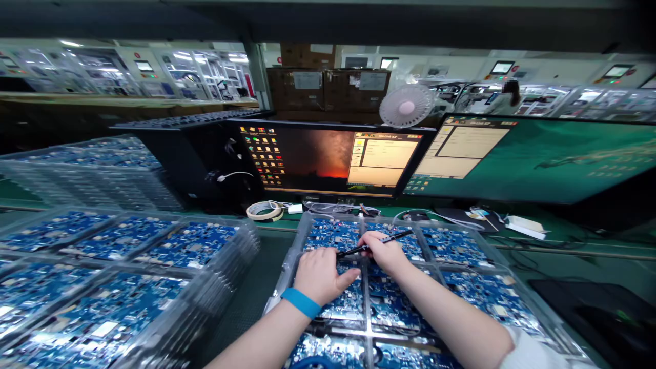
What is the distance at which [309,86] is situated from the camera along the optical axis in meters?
0.660

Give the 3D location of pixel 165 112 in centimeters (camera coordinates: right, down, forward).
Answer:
(-77.3, -43.6, 74.1)

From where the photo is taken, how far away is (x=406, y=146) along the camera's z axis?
0.382 metres

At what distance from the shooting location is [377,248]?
10.42 inches

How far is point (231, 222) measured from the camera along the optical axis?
386 mm

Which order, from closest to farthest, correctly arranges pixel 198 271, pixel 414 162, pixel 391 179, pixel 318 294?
1. pixel 318 294
2. pixel 198 271
3. pixel 414 162
4. pixel 391 179

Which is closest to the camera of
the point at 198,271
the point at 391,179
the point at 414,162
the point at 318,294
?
the point at 318,294

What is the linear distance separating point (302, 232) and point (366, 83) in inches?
29.75

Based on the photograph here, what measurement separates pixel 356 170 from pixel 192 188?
18.67 inches

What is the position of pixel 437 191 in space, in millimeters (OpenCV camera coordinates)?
(331, 29, 521)

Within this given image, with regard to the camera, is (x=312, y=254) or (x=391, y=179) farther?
(x=391, y=179)

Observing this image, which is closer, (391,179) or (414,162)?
(414,162)

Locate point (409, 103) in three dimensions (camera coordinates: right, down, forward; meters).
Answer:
(0.138, -0.196, 0.300)

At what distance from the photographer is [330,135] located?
36.9 centimetres

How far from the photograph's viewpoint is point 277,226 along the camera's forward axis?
503mm

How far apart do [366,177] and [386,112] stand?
222mm

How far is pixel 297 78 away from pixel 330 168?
1.796 ft

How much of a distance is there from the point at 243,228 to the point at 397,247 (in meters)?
0.329

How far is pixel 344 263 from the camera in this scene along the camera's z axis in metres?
0.355

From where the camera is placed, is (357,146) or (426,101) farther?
(357,146)

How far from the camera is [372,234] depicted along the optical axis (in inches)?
11.82

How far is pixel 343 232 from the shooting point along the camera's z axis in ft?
1.401

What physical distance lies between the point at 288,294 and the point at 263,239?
0.221 metres
